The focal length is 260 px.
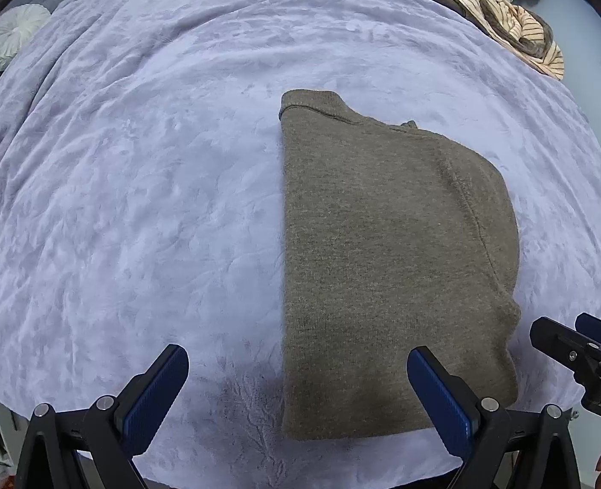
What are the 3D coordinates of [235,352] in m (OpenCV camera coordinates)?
(-0.051, 0.083, 0.190)

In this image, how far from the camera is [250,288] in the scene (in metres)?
0.206

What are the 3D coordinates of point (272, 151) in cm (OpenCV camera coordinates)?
(-2.6, -9.0, 24.5)

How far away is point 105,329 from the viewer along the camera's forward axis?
0.190 m

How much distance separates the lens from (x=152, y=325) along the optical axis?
0.193 m

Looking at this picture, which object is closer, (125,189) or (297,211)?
(297,211)

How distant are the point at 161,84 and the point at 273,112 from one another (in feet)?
0.552

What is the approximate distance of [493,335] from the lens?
165 mm

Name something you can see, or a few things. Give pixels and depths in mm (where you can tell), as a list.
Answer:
- lilac blanket [145, 193]: 232 mm
- round white pillow [13, 37]

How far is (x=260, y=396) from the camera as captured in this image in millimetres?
177

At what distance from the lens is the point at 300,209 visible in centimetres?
19.9

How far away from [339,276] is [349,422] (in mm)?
103

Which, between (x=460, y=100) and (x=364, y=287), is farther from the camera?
(x=460, y=100)

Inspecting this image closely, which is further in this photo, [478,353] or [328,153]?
[328,153]

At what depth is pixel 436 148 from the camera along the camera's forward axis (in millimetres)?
219

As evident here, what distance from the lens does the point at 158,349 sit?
18.7 centimetres

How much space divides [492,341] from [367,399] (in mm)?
118

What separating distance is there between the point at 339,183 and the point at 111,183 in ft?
0.798
